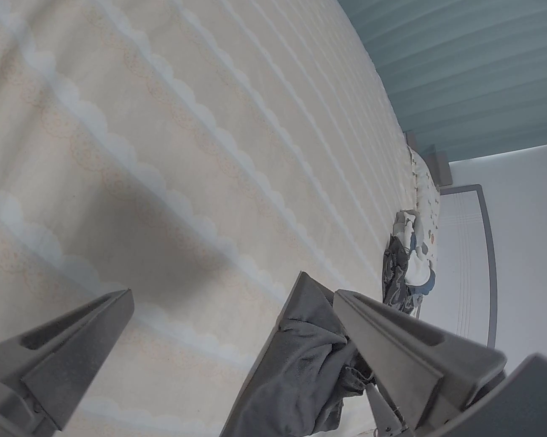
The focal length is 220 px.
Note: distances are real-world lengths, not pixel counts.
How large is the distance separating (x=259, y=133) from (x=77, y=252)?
0.644 ft

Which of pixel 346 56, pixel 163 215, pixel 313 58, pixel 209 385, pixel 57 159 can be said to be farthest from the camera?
pixel 346 56

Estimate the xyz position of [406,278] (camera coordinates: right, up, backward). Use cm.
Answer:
(38.4, -17.5, -59.1)

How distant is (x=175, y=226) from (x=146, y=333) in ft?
0.26

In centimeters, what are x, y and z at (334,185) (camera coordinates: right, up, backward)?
(9.9, 5.1, -35.0)

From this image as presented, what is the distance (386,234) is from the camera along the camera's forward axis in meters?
0.60

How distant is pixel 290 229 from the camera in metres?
0.26

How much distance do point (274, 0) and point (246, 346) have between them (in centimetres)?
51.4

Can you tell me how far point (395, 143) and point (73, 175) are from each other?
3.581 feet

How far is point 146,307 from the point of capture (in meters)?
0.13

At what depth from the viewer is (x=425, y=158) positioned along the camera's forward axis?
5.179 ft

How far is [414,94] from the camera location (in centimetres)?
122.9

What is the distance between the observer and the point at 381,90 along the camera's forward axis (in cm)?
89.7

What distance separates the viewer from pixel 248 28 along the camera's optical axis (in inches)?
8.63

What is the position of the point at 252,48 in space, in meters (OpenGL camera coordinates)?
(-0.018, 0.210, -0.222)

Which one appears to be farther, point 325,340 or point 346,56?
point 346,56

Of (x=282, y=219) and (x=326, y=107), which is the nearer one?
(x=282, y=219)

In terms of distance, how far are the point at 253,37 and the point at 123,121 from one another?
21.6 cm

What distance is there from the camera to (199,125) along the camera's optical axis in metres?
0.17

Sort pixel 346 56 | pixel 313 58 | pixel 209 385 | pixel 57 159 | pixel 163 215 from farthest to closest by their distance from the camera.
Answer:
pixel 346 56
pixel 313 58
pixel 209 385
pixel 163 215
pixel 57 159

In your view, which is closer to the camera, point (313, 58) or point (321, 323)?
point (321, 323)

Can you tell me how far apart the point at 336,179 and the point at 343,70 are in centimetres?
35.0

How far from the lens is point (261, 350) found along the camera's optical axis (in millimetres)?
213
